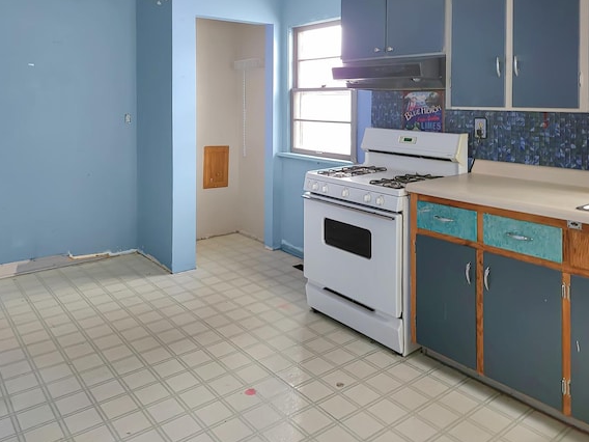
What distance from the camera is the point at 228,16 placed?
4.46m

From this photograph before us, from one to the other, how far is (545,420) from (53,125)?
13.5 feet

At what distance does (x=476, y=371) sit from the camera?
104 inches

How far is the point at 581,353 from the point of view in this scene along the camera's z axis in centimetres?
217

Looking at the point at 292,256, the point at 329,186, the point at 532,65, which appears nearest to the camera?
the point at 532,65

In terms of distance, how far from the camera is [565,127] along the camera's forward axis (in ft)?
9.06

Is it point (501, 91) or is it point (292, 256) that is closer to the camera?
point (501, 91)

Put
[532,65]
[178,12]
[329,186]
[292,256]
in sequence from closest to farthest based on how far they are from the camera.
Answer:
[532,65] → [329,186] → [178,12] → [292,256]

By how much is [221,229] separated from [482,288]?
361 centimetres

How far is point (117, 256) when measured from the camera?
4900 mm

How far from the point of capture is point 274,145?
494cm

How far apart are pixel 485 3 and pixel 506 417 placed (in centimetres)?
205

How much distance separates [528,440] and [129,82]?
4148 mm

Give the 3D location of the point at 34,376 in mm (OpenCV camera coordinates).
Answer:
(-1365, 815, 2777)

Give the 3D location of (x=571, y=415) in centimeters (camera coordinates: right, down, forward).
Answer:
(117, 82, 224)

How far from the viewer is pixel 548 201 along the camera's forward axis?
91.6 inches

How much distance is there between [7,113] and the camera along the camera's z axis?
165 inches

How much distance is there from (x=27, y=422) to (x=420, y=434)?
174 centimetres

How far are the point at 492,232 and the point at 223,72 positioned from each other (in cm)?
374

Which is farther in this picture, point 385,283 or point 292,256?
point 292,256

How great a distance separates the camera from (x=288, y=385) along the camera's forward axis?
268 centimetres

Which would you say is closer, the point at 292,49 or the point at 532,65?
the point at 532,65

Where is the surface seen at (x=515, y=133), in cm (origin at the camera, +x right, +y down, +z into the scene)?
(124, -49, 299)
